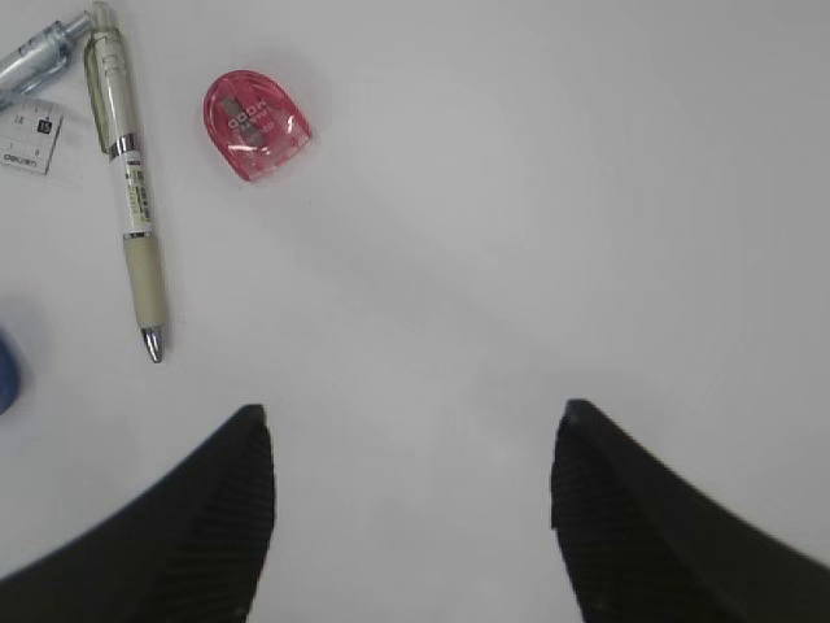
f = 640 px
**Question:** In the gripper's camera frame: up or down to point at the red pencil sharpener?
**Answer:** Up

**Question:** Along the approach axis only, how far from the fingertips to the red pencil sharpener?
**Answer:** 17.2 cm

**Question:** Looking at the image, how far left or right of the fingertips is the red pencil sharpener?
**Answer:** 6.1 cm to the left

